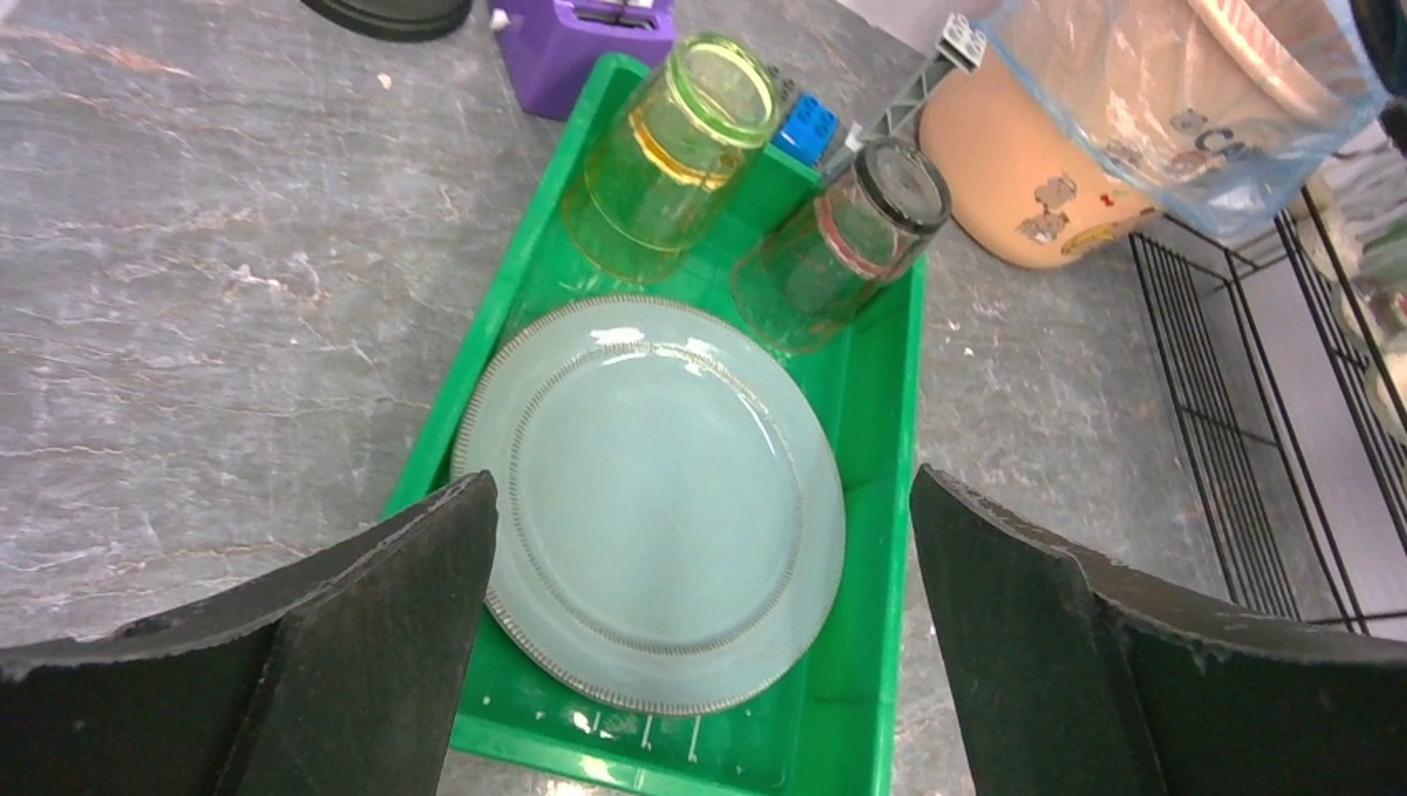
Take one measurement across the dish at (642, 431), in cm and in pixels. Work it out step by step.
Physical span ≈ 21.8 cm
Edge pixels: (599, 297), (707, 712)
Span in pixels = sqrt((707 - 599)^2 + (712 - 297)^2) = 429 px
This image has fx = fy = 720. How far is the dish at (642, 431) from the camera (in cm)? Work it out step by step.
Distance from the camera = focal length * physical span / span in pixels = 720 * 21.8 / 429 = 36.6 cm
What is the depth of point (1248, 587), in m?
0.636
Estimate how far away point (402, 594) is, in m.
0.100
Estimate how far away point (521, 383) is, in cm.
35.4
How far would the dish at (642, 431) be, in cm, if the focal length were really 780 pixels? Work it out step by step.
Distance from the camera = focal length * physical span / span in pixels = 780 * 21.8 / 429 = 39.6 cm
